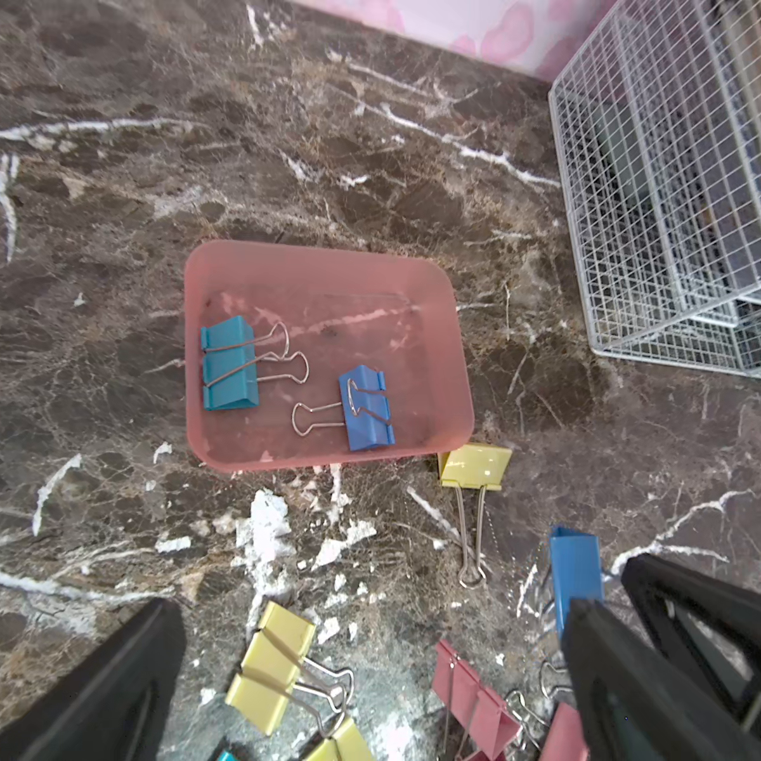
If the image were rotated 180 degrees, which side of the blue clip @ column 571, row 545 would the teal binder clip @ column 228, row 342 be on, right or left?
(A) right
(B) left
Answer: A
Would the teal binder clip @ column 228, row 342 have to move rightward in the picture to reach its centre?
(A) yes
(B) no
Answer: A
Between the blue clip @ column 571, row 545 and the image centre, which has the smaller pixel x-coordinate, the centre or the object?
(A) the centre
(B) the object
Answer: A
